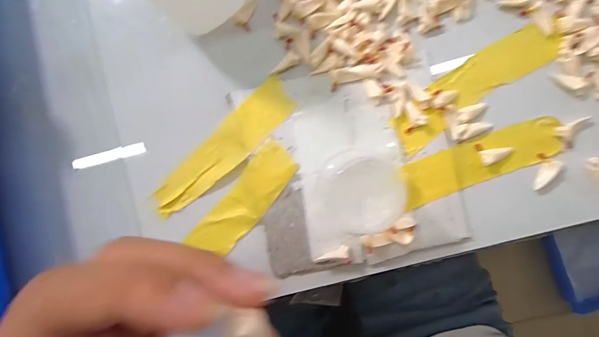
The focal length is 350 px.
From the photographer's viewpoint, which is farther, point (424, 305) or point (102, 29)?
point (424, 305)

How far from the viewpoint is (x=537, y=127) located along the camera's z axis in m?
0.159

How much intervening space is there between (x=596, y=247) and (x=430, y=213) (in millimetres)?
962

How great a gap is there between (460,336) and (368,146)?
0.734 ft

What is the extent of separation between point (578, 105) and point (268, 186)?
0.148 meters

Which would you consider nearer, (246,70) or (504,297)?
(246,70)

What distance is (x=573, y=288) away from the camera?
83.1cm

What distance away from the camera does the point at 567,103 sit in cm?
15.9

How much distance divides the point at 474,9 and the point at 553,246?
35.87 inches

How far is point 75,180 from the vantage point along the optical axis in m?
0.173

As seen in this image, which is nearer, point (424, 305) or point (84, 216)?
point (84, 216)

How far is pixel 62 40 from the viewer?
17.3cm

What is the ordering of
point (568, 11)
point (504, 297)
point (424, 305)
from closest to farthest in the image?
point (568, 11) → point (424, 305) → point (504, 297)

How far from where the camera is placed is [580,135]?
0.158m

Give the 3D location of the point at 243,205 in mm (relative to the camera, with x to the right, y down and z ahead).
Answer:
(-27, 18, 165)

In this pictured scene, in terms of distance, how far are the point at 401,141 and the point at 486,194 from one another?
0.153 feet

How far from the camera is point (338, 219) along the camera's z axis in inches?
6.15

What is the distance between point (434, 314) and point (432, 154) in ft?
0.665

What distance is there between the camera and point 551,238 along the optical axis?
2.767 feet

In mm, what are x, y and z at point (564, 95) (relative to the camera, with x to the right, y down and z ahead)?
(122, -33, 159)

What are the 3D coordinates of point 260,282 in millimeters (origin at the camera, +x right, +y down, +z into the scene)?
(-12, 34, 103)

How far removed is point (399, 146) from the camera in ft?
0.520

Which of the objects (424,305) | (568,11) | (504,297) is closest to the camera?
(568,11)
